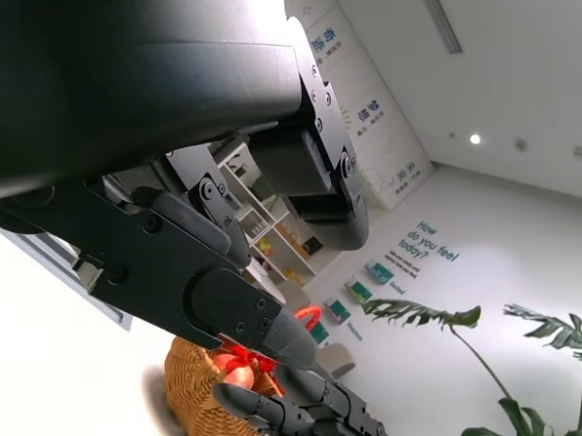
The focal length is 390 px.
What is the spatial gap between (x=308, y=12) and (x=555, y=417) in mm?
3488

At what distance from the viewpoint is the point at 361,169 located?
13.178 ft

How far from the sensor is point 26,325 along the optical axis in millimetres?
390

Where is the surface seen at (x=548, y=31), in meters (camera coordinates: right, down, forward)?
(1.415, -1.027, 2.091)

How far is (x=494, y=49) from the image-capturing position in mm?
2466

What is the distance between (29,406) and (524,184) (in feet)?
12.234

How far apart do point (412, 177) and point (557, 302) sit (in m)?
2.044

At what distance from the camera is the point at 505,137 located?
9.869 feet

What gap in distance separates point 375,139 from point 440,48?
124.5 cm

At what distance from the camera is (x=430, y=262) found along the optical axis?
335.0 centimetres

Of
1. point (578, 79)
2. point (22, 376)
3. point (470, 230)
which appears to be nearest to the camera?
point (22, 376)

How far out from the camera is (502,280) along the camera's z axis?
280.7cm

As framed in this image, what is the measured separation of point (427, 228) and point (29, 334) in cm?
363.4

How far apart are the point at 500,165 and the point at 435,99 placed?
806mm

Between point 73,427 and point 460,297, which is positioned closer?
point 73,427

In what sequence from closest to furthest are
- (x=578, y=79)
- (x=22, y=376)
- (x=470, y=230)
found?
(x=22, y=376)
(x=578, y=79)
(x=470, y=230)

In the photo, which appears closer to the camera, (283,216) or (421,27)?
(421,27)

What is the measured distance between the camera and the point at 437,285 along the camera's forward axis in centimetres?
314.4

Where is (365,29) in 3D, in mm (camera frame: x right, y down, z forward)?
(662, -1671, 3408)

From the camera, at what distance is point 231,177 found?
3965 mm

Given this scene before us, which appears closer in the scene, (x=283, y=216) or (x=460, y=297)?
(x=460, y=297)

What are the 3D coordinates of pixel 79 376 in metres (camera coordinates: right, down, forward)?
(-0.215, 0.162, 0.392)

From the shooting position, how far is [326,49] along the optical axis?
3581 millimetres
